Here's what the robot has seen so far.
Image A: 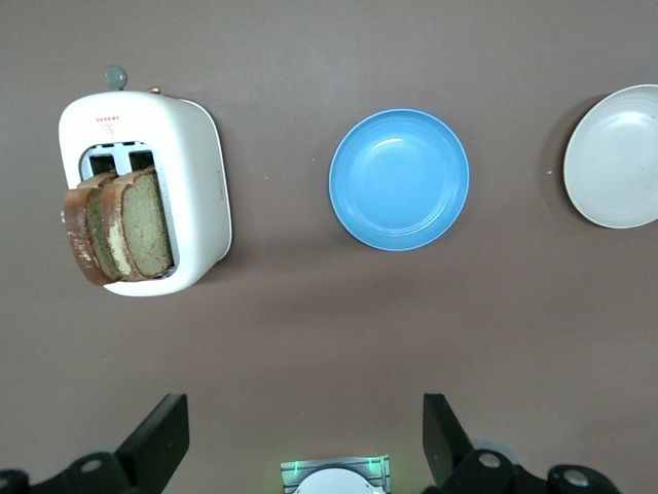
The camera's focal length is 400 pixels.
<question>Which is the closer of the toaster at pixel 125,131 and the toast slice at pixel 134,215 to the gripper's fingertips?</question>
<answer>toast slice</answer>
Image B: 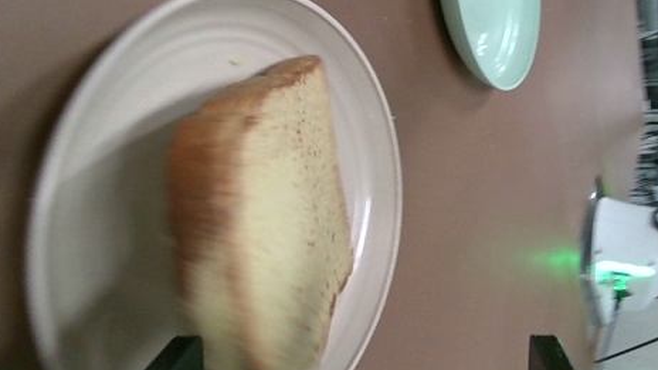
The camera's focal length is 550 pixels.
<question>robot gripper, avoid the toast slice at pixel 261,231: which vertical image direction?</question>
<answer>down</answer>
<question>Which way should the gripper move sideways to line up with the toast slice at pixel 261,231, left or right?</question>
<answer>left</answer>
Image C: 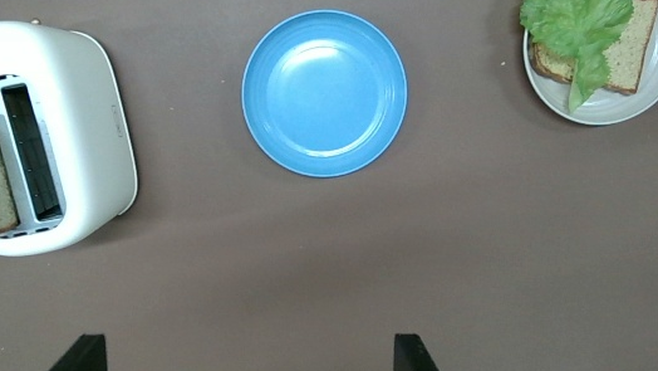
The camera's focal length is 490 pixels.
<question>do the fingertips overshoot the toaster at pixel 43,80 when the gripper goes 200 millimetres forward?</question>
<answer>no</answer>
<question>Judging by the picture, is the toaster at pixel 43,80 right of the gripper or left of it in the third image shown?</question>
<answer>left</answer>
